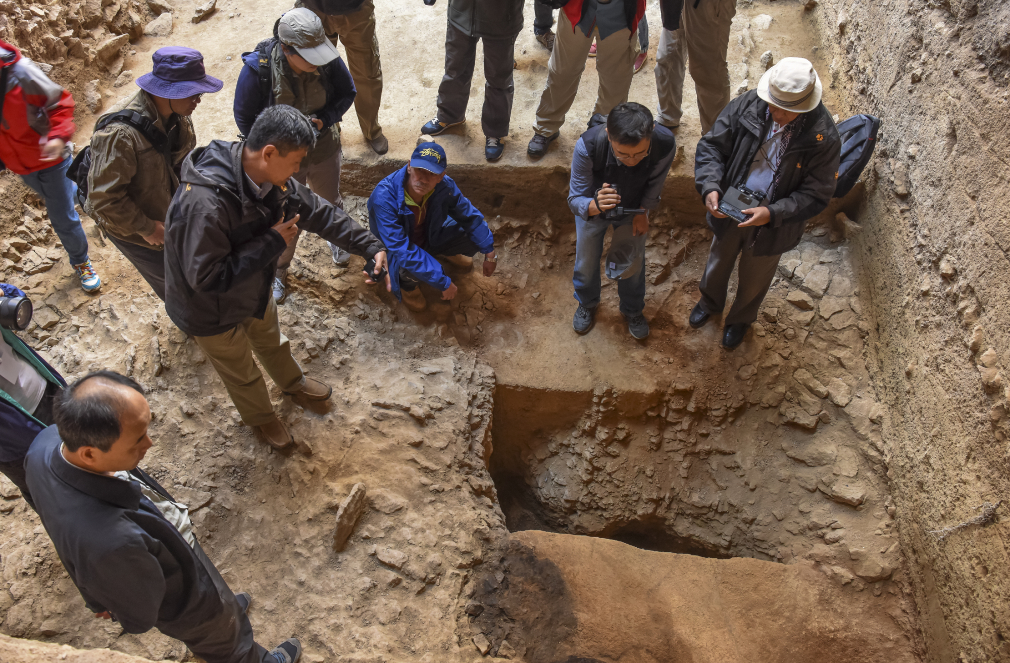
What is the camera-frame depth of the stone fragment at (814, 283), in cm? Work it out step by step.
Opposite edges: (827, 267), (811, 291)
Physical span parallel to the image plane ≈ 21.0 cm
Span in the image = √((827 − 811)² + (291 − 267)²) = 29 px
Focal length ≈ 630 px
Depth = focal length × physical span / span in the image = 630 × 21.0 / 29 = 456.2 cm
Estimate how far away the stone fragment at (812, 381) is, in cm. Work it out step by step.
Opposite edges: (795, 370), (826, 396)
Physical span parallel to the image plane ≈ 27.1 cm
Span in the image = √((826 − 795)² + (396 − 370)²) = 40 px
Depth = focal length × physical span / span in the image = 630 × 27.1 / 40 = 426.8 cm
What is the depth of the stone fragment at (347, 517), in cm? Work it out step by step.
Opposite edges: (365, 485), (332, 547)
Physical span parallel to the image plane ≈ 36.2 cm
Span in the image = √((365 − 332)² + (547 − 485)²) = 70 px
Depth = focal length × physical span / span in the image = 630 × 36.2 / 70 = 325.8 cm
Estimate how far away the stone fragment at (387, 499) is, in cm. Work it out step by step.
Opposite edges: (368, 491), (402, 508)
Physical span parallel to the image plane ≈ 20.5 cm
Span in the image = √((402 − 368)² + (508 − 491)²) = 38 px
Depth = focal length × physical span / span in the image = 630 × 20.5 / 38 = 339.9 cm
